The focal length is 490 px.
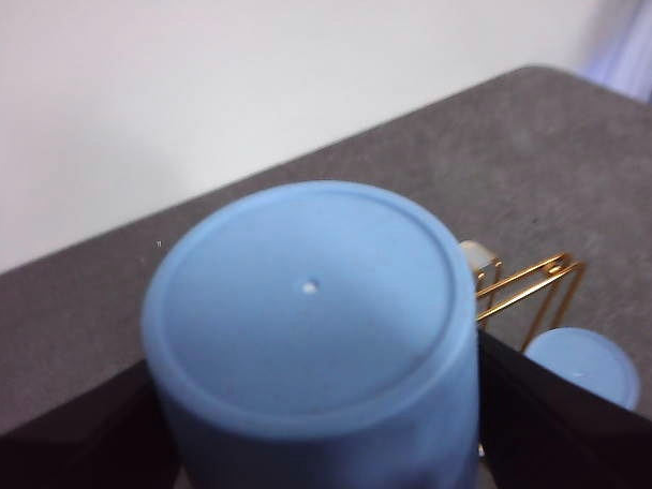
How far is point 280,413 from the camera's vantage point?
0.239 ft

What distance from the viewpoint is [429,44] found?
2.313ft

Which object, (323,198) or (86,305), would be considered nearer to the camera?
(323,198)

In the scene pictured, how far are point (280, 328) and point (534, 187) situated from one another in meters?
0.61

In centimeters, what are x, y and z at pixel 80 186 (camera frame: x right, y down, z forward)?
(-26.6, -6.4, 53.4)

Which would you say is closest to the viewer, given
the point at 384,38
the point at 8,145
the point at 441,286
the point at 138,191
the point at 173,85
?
the point at 441,286

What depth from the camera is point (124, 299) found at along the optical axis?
0.51m

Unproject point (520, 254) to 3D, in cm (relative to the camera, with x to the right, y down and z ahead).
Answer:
(21.3, 1.1, 53.3)

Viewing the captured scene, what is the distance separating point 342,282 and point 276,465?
31mm

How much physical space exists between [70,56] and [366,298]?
485mm

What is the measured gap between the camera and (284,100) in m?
0.62

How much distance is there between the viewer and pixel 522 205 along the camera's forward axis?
0.59 metres

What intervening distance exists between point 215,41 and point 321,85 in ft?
0.52

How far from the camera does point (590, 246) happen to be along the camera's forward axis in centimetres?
53.8

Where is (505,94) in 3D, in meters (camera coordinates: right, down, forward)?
(0.291, -0.243, 0.787)

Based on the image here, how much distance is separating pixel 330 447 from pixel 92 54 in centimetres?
50.2

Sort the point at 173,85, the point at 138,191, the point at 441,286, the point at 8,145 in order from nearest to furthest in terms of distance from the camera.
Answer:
the point at 441,286 → the point at 8,145 → the point at 173,85 → the point at 138,191

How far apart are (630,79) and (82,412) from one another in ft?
4.46

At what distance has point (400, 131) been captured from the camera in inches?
28.29

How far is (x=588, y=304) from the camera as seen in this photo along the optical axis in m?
0.48

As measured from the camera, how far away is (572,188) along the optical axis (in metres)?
0.61

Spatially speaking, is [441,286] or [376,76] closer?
[441,286]

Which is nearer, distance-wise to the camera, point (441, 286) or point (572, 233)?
point (441, 286)
